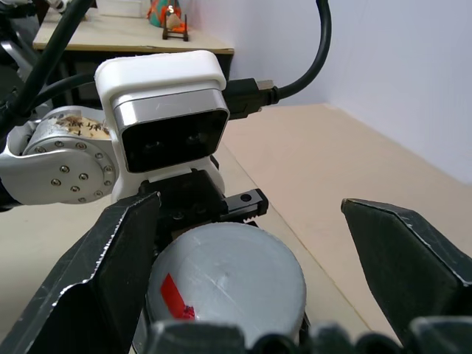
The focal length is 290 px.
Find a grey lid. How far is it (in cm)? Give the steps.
Pixel: (233, 272)
Endpoints: (157, 261), (305, 300)
Size in pixels = √((305 - 157)² + (300 - 261)²) = 153 px
True size ≈ 4.5 cm
Distance from the camera = focal length × true size / size in pixels = 290 × 4.5 / 153 = 8.5 cm
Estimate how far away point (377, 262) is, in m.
0.081
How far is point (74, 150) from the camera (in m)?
0.169
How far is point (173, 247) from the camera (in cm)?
9.5
